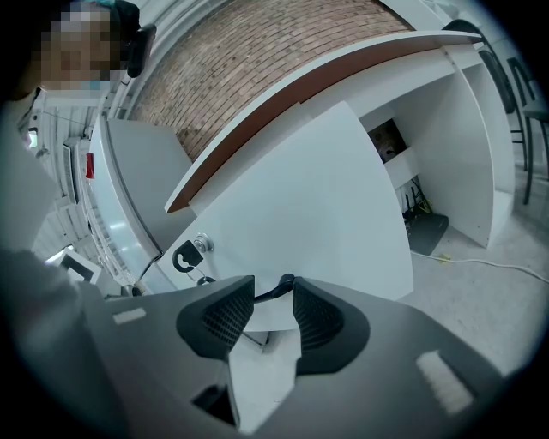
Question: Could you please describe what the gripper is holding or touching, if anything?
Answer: The gripper seems to have a small black object at or near its fingertips, in front of a white panel, but it's unclear whether it is gripping it.

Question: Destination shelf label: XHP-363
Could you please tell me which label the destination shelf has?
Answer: The label is XHP-363.

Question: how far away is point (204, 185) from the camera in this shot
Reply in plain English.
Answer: Looks like 261 mm.

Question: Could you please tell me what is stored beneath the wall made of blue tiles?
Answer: The wall in view is actually made of reddish-brown bricks, not blue tiles.

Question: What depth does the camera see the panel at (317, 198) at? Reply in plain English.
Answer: Around 102 mm.

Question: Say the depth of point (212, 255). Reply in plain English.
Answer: It's 128 mm away.

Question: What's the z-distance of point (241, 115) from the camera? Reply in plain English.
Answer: Roughly 148 mm.

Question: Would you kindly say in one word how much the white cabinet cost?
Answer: Unknown

